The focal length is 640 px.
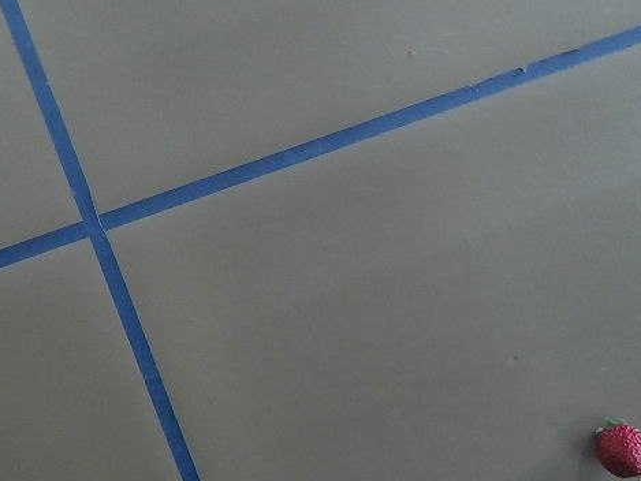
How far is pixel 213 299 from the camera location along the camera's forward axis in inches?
14.50

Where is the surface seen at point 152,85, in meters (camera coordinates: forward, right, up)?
(0.365, -0.096, 0.088)

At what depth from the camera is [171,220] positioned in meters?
0.37

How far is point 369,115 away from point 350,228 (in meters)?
0.07

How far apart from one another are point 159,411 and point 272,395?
67 millimetres

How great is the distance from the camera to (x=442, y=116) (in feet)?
1.23

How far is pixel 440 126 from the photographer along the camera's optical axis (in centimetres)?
37.6

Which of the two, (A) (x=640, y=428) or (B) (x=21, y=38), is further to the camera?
(A) (x=640, y=428)

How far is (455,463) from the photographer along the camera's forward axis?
379mm

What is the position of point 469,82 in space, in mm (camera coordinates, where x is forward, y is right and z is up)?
(377, 87, 92)

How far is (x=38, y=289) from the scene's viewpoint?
362mm

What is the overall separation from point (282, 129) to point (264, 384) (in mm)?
150

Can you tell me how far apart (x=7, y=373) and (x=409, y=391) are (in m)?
0.23

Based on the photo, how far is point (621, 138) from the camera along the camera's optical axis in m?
0.38

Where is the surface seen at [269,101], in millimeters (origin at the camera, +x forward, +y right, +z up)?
(370, -29, 80)

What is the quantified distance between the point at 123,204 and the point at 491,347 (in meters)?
0.23

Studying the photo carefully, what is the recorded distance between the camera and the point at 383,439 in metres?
0.38

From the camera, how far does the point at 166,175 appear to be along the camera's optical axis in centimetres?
36.6

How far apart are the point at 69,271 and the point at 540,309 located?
0.28 metres
